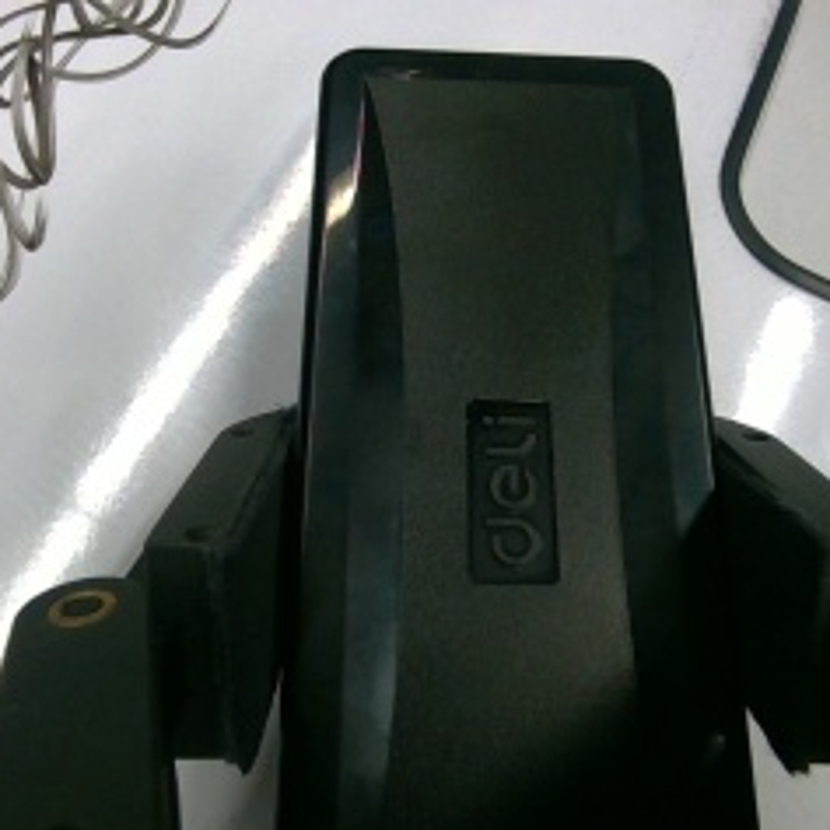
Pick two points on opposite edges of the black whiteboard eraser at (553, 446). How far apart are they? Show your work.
Physical span ≈ 4.3 cm
Endpoints: (302, 446), (709, 446)
Span in the image = 709 − 302 = 407 px
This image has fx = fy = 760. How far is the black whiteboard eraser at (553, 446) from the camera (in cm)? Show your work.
Distance = focal length × physical span / span in the image = 760 × 4.3 / 407 = 8.0 cm
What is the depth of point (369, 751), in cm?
7.0
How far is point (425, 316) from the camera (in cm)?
8.3
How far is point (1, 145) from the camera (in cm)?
12.8
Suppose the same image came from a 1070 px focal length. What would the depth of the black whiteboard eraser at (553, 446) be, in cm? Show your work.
Distance = focal length × physical span / span in the image = 1070 × 4.3 / 407 = 11.3 cm
